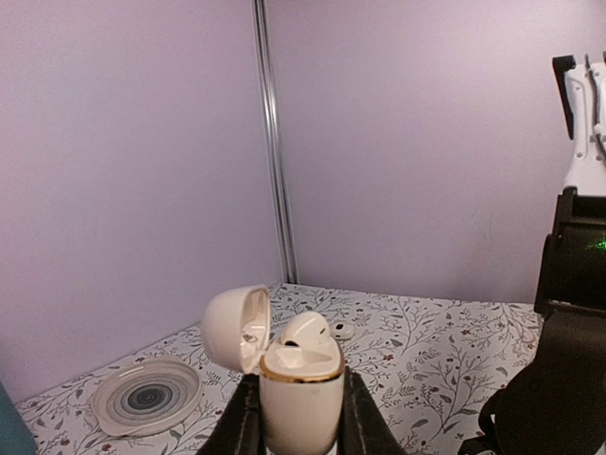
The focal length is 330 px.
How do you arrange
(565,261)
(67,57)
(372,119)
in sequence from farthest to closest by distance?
(372,119)
(67,57)
(565,261)

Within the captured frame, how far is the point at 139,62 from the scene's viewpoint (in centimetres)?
58.4

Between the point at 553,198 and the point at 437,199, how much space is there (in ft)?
0.89

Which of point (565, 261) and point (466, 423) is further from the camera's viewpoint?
point (466, 423)

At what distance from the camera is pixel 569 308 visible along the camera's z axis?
157 mm

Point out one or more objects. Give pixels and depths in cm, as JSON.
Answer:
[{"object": "cream-white charging case", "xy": [301, 400], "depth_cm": 6.7}]

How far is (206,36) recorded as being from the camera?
72.9 cm

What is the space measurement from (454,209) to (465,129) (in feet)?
0.60

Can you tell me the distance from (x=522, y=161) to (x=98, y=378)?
948mm

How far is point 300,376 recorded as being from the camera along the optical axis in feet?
0.23

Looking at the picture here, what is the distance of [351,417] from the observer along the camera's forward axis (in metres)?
0.07

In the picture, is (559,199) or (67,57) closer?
(559,199)

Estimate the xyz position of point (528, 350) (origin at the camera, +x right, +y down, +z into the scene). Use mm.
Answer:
(373, 205, 426)

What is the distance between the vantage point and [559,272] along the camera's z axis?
0.16m

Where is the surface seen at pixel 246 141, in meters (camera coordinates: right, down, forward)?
(-0.157, -0.236, 0.868)

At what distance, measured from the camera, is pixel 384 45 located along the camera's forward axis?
0.69 meters

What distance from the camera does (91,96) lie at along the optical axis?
1.667 ft

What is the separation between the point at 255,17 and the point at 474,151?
0.76 metres
